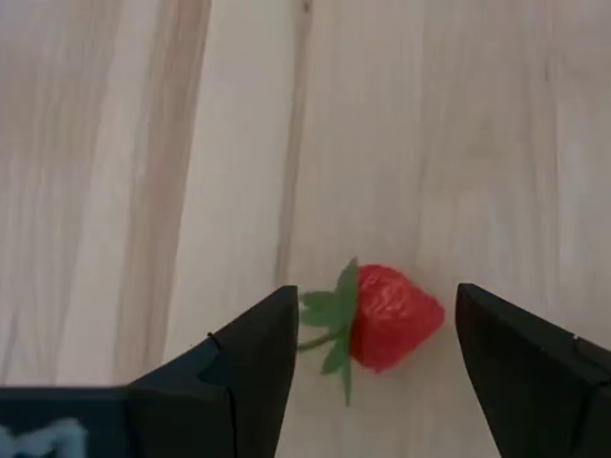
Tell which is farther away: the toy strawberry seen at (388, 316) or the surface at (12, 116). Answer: surface at (12, 116)
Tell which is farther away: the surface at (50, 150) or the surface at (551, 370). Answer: surface at (50, 150)
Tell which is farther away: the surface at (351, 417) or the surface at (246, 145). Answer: surface at (246, 145)
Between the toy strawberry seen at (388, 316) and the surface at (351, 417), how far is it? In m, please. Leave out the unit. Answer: 0.047
